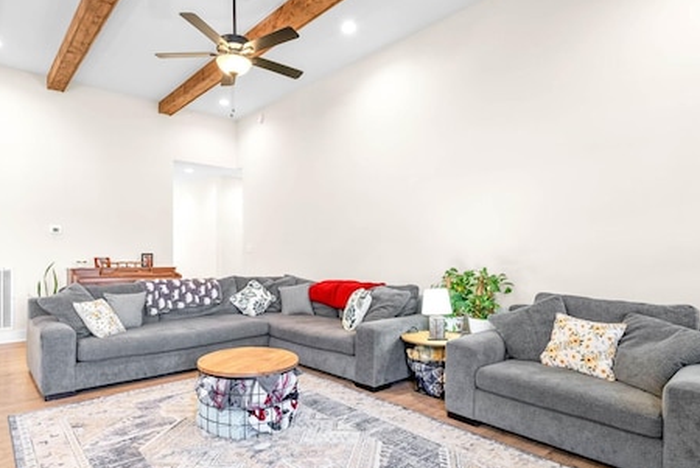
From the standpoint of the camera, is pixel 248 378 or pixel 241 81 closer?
pixel 248 378

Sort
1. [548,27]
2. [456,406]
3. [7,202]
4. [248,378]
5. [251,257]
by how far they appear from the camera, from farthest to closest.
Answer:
[251,257]
[7,202]
[548,27]
[456,406]
[248,378]

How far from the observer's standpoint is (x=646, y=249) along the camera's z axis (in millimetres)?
3330

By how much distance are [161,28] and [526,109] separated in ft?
11.8

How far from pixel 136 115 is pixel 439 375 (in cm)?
559

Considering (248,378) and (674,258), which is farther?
(674,258)

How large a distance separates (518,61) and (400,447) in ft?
10.9

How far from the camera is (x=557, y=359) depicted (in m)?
2.99

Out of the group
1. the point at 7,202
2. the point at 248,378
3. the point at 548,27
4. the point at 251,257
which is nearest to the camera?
the point at 248,378

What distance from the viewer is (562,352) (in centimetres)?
299

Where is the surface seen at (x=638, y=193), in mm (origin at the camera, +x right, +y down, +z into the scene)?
(2036, -277, 3383)

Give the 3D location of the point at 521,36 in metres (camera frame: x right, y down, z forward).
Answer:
(1.45, -1.69, 4.04)

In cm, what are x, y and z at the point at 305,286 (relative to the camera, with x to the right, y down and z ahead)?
(-54, 63, 507)

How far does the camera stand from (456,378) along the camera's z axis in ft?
10.0

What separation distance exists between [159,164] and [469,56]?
4.62 metres

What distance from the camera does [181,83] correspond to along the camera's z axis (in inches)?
232

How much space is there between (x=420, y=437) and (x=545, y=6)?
3545 mm

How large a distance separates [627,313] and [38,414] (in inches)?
160

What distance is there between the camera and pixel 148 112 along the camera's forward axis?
6441 millimetres

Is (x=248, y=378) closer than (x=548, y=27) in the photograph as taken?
Yes

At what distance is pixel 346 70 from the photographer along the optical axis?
5578 millimetres

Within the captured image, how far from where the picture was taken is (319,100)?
592 cm

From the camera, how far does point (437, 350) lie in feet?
11.7
